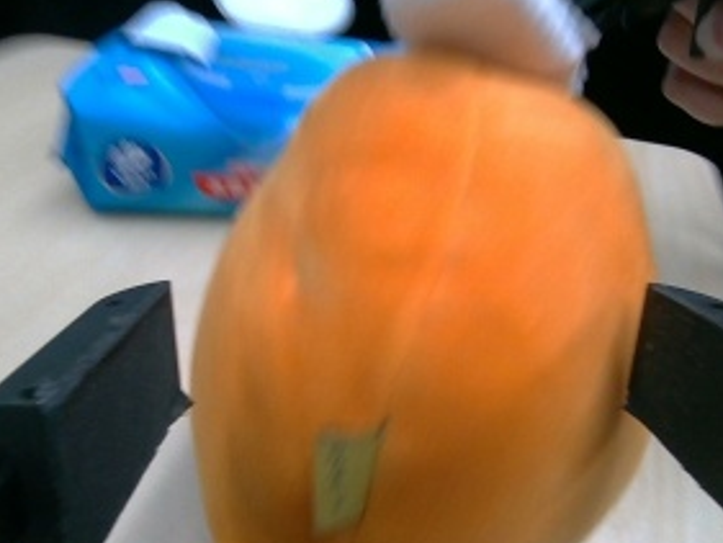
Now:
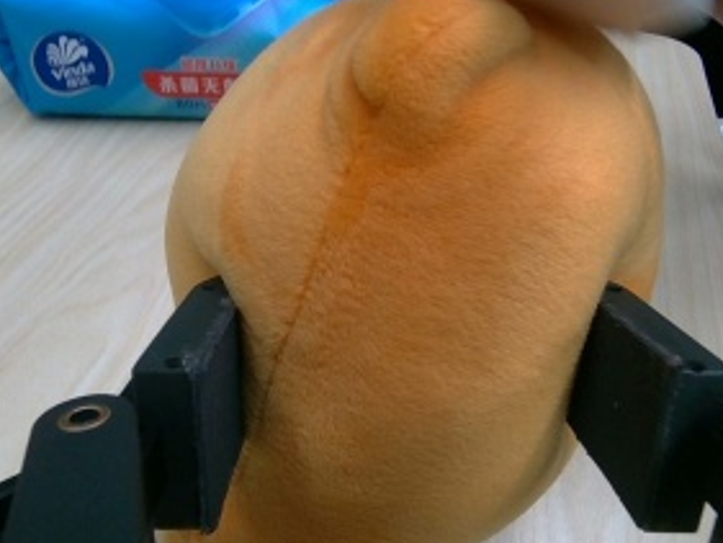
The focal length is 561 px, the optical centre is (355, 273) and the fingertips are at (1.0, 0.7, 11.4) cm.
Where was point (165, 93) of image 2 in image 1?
[214, 193]
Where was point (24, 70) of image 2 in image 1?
[92, 174]
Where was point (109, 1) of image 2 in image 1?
[171, 115]
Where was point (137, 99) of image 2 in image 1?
[188, 198]
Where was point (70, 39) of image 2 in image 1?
[135, 147]
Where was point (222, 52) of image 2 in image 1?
[266, 158]
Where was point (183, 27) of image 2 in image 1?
[234, 136]
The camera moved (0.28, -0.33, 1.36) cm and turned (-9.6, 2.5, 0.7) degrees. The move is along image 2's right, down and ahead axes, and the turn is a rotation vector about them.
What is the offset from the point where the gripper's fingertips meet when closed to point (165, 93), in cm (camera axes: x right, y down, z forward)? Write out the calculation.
In image 1: (214, 193)
Lens distortion: small
Without the rotation = (214, 193) rotated by (9.6, -2.5, -0.7) degrees = (180, 94)
Parallax in x = 180 - 165 = 15 px
Pixels from centre = 180 - 355 = -175 px
Depth = (focal length * move right - pixels from centre * move ahead) / parallax = (561 * 0.28 - (-175) * 1.36) / 15 = (157.08 - (-238)) / 15 = 395.08 / 15 = 26.3 cm
Right of the camera = (x - centre x) * depth / focal length = (165 - 355) * 26.3 / 561 = -8.9 cm
Down from the camera = (y - centre y) * depth / focal length = (93 - 273) * 26.3 / 561 = -8.4 cm
From the fingertips = (right, down, depth) - fingertips = (-8.9, -8.4, 26.3) - (1.0, 0.7, 11.4) = (-9.9, -9.1, 14.9) cm
Between the fingers? no
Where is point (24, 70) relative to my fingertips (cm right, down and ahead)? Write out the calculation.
In image 1: (92, 174)
Lens distortion: small
Without the rotation = (92, 174) rotated by (9.6, -2.5, -0.7) degrees = (47, 73)
Parallax in x = 47 - 24 = 23 px
Pixels from centre = 47 - 355 = -308 px
Depth = (focal length * move right - pixels from centre * move ahead) / parallax = (561 * 0.28 - (-308) * 1.36) / 23 = (157.08 - (-418.88)) / 23 = 575.96 / 23 = 25.0 cm
Right of the camera ~ -14.9 cm
Down from the camera ~ -9.1 cm
From the fingertips = (right, down, depth) - fingertips = (-14.9, -9.1, 25.0) - (1.0, 0.7, 11.4) = (-15.9, -9.8, 13.6) cm
Between the fingers? no
